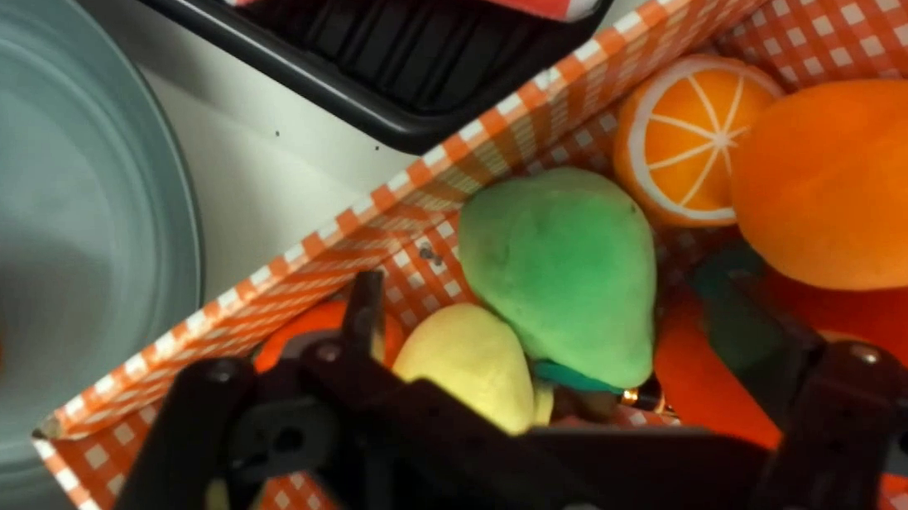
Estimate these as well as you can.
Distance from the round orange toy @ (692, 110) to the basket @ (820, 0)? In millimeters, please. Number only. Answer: 44
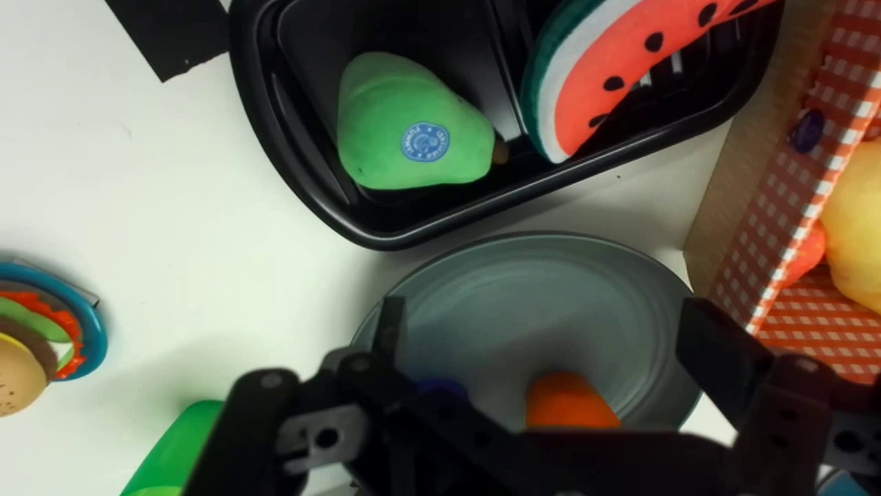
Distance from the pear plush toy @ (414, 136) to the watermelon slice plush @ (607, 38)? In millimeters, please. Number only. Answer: 91
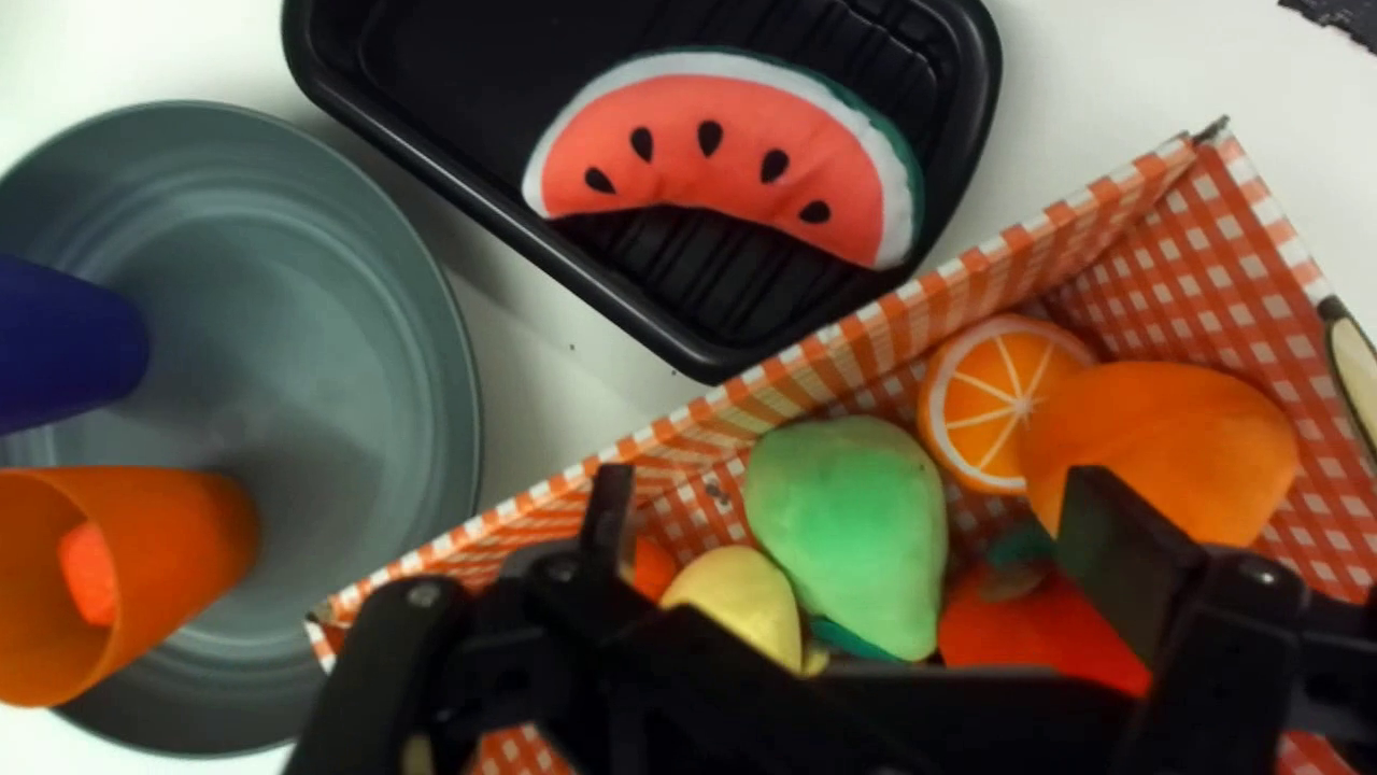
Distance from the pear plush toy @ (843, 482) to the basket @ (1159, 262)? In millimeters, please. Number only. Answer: 101
